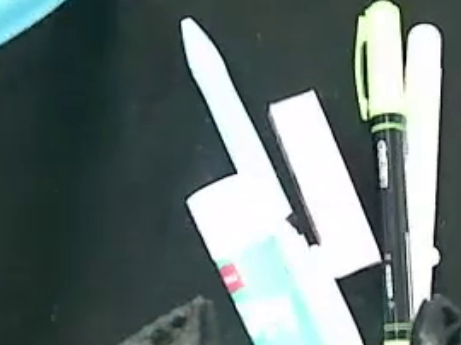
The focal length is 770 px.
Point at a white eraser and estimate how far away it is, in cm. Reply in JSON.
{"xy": [321, 181], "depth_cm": 26.7}
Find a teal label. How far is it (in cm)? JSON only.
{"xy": [274, 308], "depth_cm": 25.9}
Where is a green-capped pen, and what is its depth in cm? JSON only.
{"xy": [390, 198], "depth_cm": 26.5}
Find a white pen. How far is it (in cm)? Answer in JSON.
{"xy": [219, 105], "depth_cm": 27.0}
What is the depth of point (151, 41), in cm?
27.0
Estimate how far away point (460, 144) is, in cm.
27.9
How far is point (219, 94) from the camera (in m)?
0.271
